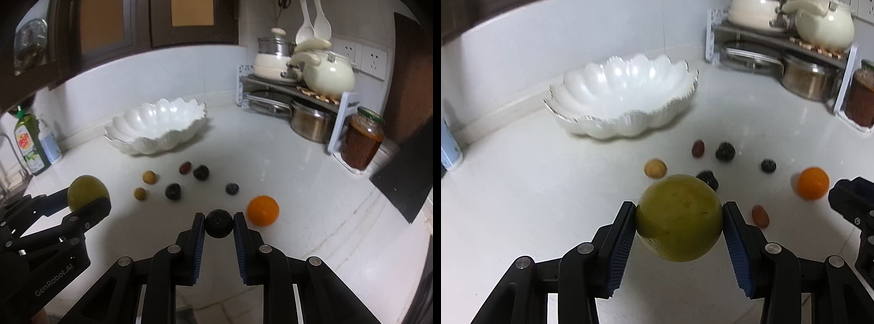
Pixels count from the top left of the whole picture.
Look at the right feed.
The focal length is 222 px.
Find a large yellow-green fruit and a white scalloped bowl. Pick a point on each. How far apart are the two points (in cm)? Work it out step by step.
Large yellow-green fruit: at (679, 218), depth: about 9.4 cm
White scalloped bowl: at (624, 94), depth: about 45.6 cm
Difference across the image: about 18.9 cm
Depth difference = 45.6 - 9.4 = 36.2 cm
Distance = sqrt(difference across the image^2 + depth difference^2) = sqrt(18.9^2 + 36.2^2) = 40.8 cm
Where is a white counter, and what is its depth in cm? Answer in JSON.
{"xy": [537, 193], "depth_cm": 26.1}
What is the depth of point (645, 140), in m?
0.348
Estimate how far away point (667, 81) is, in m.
0.454
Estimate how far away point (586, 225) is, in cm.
23.0
